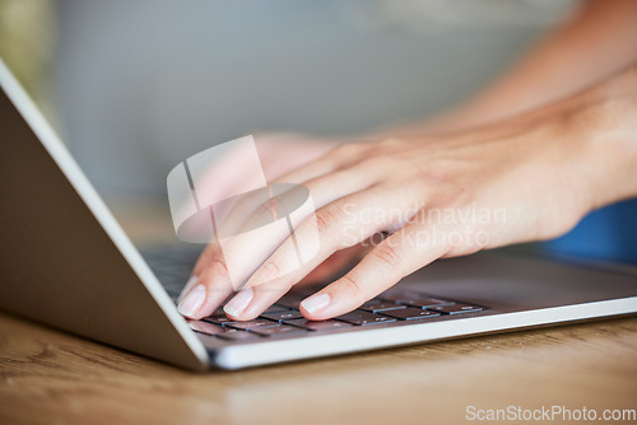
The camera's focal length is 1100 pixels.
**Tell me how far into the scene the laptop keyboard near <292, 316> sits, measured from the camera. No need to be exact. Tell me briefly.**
I'd say 559 millimetres.

